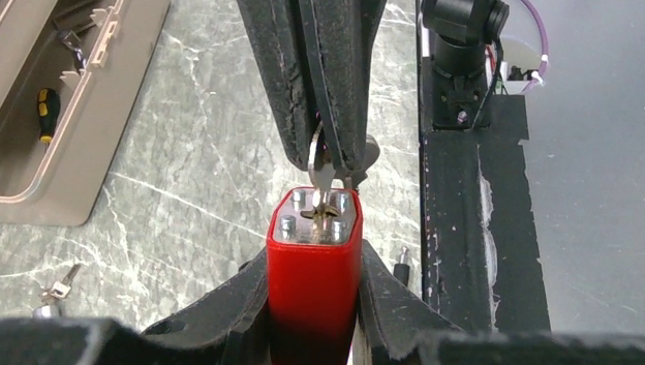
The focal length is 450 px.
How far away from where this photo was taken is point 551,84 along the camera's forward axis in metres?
0.55

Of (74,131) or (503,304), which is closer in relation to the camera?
(503,304)

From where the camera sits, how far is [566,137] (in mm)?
512

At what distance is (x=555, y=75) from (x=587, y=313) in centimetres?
29.8

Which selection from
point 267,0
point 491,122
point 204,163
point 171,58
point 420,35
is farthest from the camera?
point 171,58

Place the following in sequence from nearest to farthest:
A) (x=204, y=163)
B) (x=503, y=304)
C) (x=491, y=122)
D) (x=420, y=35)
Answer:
1. (x=503, y=304)
2. (x=491, y=122)
3. (x=204, y=163)
4. (x=420, y=35)

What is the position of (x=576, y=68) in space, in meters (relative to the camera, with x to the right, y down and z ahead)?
(0.324, -0.145, 0.554)

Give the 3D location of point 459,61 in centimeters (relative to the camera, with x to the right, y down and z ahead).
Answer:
(16.5, -14.5, 53.1)

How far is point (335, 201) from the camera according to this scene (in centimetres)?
9.4

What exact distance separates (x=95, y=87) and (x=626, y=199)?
615 millimetres

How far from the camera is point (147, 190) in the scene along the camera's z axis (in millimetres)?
567

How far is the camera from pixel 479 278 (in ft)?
1.48

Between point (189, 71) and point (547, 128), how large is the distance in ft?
1.59

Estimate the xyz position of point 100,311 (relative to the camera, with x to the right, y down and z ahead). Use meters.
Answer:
(-0.246, 0.144, 0.501)

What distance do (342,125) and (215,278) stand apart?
447 millimetres

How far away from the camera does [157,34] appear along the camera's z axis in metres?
0.69

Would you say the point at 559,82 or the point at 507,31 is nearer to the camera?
the point at 559,82

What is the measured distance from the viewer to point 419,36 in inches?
24.44

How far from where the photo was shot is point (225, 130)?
592 mm

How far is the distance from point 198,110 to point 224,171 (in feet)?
0.36

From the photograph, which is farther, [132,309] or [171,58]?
[171,58]

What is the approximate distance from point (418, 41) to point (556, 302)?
0.38 m

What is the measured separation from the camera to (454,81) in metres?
0.55
